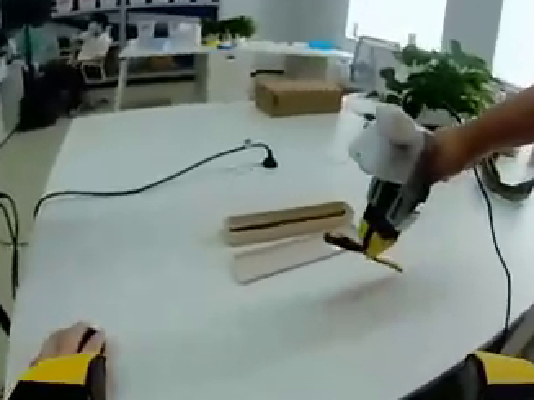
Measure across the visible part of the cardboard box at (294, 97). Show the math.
Physical size ≈ 32.8 cm
Edge pixels: (255, 97), (342, 97)
Size in pixels = 342 - 255 = 87 px
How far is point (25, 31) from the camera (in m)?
2.678
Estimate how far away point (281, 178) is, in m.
0.779
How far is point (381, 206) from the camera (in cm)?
42.4
